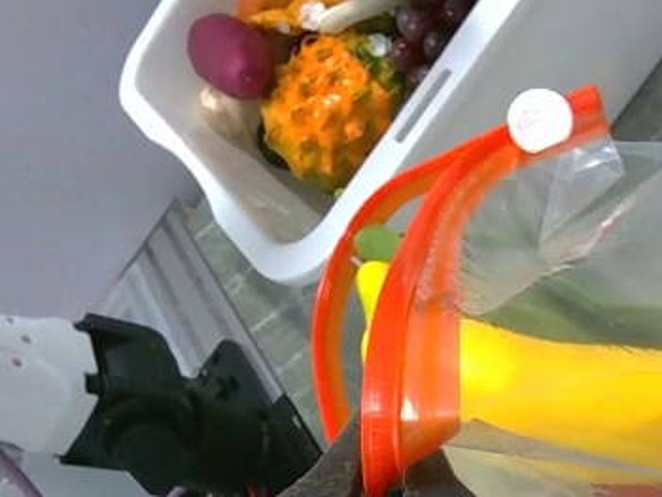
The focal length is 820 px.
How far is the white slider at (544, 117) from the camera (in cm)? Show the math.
True size ≈ 1.7 cm
Endpoints: (508, 130), (572, 108)
Apparent size = √((572 − 508)² + (130 − 108)²) = 68 px
Depth = focal length × true size / apparent size = 820 × 1.7 / 68 = 20.5 cm
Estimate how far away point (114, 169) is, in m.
0.72
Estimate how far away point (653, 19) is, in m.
0.43
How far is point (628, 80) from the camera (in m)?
0.45
